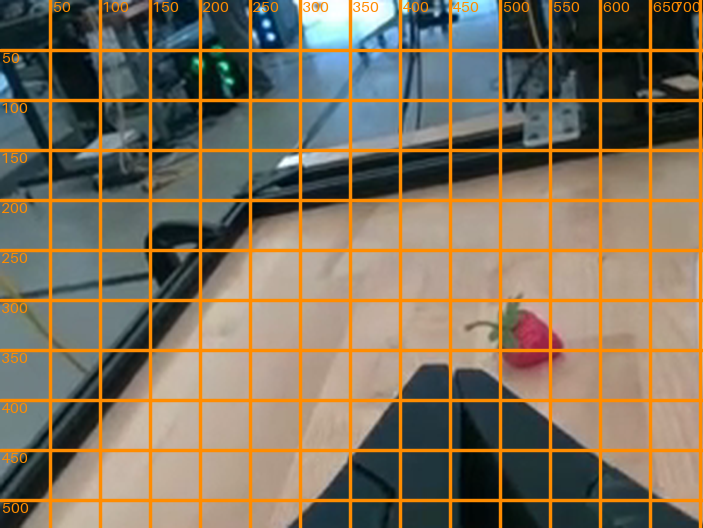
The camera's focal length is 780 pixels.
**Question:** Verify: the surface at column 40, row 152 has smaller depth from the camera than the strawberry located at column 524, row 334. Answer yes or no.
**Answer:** No.

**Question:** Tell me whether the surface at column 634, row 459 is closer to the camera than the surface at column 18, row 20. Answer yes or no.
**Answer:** Yes.

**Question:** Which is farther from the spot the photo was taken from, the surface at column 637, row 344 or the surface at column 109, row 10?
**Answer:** surface at column 109, row 10

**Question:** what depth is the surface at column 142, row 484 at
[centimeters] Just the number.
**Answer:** 45

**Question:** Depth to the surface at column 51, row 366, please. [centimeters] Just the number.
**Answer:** 259

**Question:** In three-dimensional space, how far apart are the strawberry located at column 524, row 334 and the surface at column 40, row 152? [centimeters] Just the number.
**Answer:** 519

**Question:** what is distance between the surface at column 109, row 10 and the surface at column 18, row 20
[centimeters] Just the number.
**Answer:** 47

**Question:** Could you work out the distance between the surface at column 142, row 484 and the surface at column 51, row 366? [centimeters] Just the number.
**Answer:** 232

